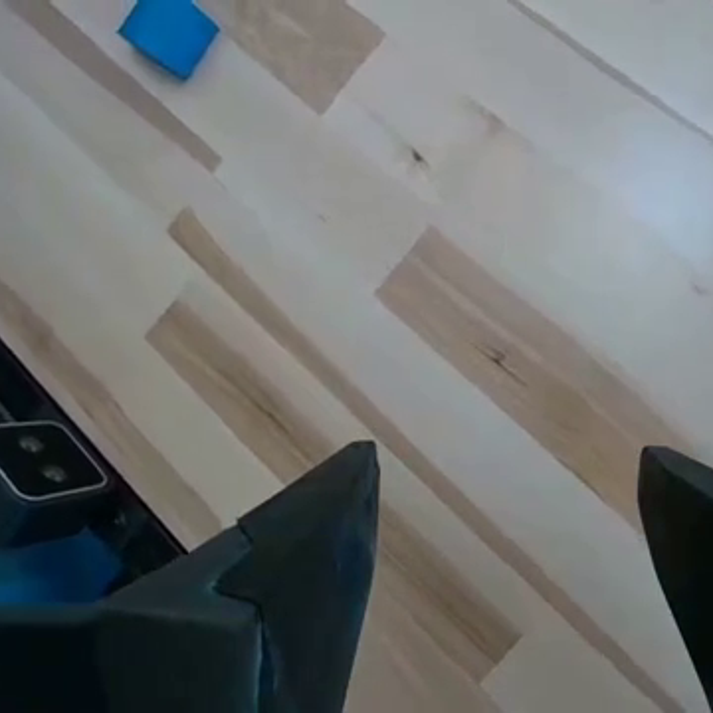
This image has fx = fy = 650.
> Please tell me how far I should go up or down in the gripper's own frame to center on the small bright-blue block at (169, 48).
Up 9 cm.
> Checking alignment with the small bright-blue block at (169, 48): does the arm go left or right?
Left.
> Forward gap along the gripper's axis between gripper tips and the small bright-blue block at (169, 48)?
23 cm.
